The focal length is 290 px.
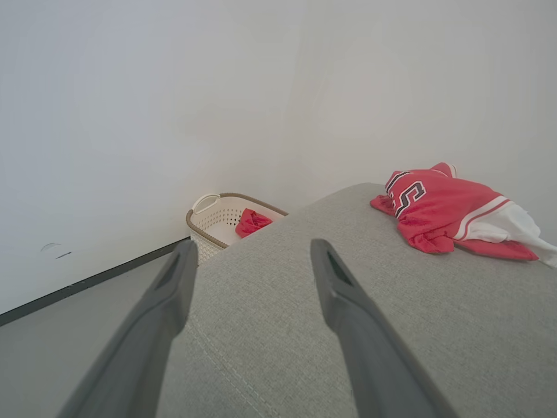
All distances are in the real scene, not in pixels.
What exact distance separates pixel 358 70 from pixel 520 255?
545 millimetres

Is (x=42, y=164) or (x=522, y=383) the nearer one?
(x=522, y=383)

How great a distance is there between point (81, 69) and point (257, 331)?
1.716 ft

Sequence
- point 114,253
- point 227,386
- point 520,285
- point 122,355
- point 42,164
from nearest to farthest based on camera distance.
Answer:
point 122,355 < point 227,386 < point 520,285 < point 42,164 < point 114,253

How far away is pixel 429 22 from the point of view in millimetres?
602

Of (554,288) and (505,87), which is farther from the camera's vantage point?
(505,87)

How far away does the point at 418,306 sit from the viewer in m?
0.305

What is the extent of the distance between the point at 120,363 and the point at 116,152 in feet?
2.054

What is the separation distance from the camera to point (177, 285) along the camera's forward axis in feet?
0.275

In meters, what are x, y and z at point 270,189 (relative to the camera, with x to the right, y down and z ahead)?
(-0.034, -0.073, 1.059)

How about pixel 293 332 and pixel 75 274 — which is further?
pixel 75 274

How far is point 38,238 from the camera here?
54.0 centimetres

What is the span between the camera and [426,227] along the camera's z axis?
386 mm

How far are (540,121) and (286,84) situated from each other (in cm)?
60.8

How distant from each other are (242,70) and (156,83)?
0.239 meters

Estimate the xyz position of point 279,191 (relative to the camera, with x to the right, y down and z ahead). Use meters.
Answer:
(0.000, -0.063, 1.037)

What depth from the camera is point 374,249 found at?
378mm

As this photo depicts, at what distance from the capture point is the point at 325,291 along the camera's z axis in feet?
0.287

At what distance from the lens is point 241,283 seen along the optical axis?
31.6 centimetres

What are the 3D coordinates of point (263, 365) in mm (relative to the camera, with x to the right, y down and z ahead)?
(-13, 133, 245)

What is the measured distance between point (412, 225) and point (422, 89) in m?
0.417

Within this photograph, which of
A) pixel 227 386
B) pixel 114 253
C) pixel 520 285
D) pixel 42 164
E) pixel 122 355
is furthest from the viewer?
pixel 114 253

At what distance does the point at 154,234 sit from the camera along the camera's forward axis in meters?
0.761
